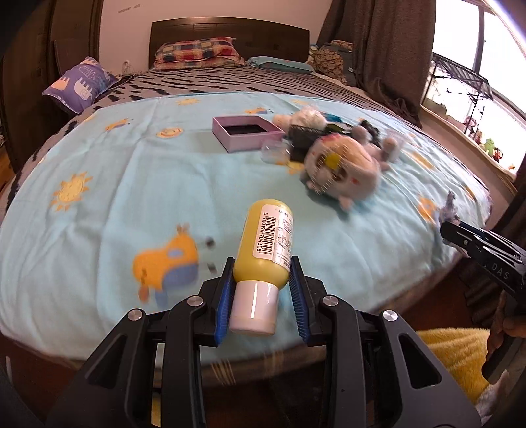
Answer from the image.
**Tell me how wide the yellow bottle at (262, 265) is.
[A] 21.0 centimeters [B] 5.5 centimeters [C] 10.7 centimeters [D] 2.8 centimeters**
D

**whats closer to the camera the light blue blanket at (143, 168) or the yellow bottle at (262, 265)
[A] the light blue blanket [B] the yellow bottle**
B

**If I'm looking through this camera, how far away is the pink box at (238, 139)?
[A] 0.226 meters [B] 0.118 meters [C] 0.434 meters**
A

